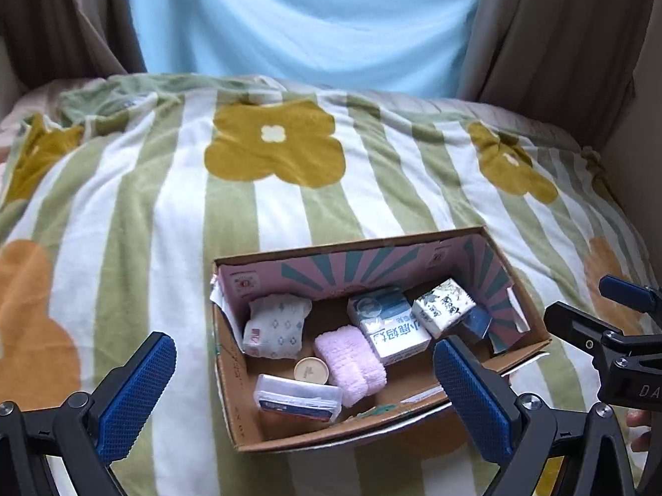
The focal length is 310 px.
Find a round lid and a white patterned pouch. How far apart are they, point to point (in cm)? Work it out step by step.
Round lid: pixel (312, 371), depth ≈ 28.1 cm
White patterned pouch: pixel (278, 326), depth ≈ 29.6 cm
Difference in the image plane ≈ 5.4 cm
Depth difference = 29.6 - 28.1 = 1.5 cm
Straight-line distance = √(difference in the image plane² + depth difference²) = √(5.4² + 1.5²) = 5.6 cm
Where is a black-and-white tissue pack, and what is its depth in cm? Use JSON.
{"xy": [445, 311], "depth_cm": 29.9}
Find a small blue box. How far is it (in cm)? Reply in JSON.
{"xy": [480, 323], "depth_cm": 31.0}
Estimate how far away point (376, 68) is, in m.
0.86
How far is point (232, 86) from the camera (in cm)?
59.8
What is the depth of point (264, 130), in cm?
52.7
